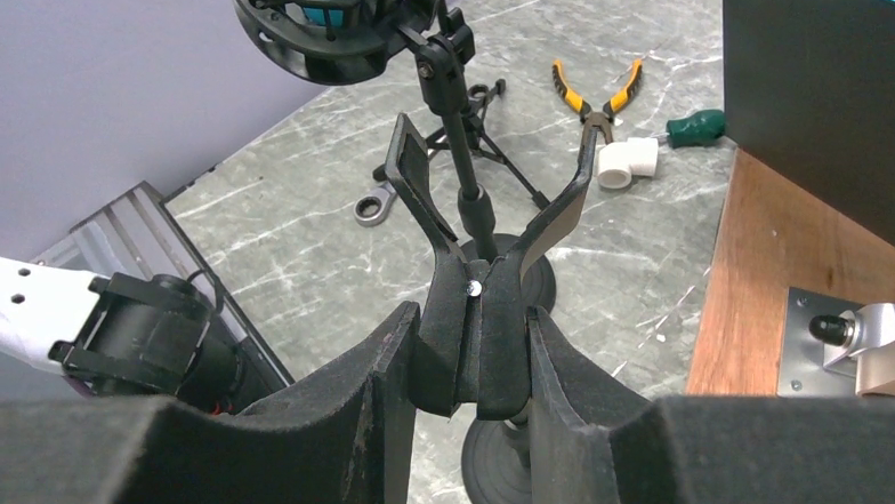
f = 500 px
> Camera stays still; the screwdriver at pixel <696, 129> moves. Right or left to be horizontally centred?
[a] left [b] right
a
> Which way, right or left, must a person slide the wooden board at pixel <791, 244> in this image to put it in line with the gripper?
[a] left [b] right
a
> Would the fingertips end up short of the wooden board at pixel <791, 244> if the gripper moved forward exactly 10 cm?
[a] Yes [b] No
a
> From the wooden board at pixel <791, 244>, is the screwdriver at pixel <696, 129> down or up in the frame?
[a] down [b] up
b
